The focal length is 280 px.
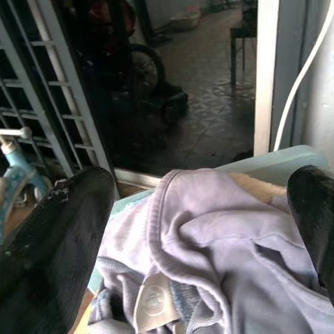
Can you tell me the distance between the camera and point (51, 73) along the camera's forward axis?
915 millimetres

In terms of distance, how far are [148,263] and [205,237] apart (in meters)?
0.051

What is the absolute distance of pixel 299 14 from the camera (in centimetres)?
49.8

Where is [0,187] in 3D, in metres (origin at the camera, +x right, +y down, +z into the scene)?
(-0.544, 0.070, 0.957)

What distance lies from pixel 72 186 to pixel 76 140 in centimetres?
99.5

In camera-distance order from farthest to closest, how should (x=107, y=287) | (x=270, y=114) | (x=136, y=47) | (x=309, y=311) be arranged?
1. (x=136, y=47)
2. (x=270, y=114)
3. (x=107, y=287)
4. (x=309, y=311)

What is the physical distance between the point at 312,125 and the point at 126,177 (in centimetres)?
69.2

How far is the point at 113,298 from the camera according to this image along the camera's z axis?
0.228 m

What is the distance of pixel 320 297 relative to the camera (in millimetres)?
146

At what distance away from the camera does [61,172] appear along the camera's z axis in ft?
3.662

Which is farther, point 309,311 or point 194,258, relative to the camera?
point 194,258

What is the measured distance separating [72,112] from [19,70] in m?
0.194

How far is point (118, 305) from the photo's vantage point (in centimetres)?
22.2

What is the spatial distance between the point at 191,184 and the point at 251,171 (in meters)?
0.127

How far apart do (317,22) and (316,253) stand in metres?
0.570

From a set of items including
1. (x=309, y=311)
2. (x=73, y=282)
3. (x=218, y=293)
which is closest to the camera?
(x=73, y=282)

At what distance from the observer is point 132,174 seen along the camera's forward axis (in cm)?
109.0

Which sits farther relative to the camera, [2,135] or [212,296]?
[2,135]

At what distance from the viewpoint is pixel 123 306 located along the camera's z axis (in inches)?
8.59

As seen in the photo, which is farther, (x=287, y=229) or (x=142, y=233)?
(x=142, y=233)

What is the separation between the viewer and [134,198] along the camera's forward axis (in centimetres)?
30.1

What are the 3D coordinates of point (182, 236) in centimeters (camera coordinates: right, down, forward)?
(1.3, 5.5, 22.3)

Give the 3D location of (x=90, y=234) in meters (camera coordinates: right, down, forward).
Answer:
(-0.021, 0.019, 0.080)
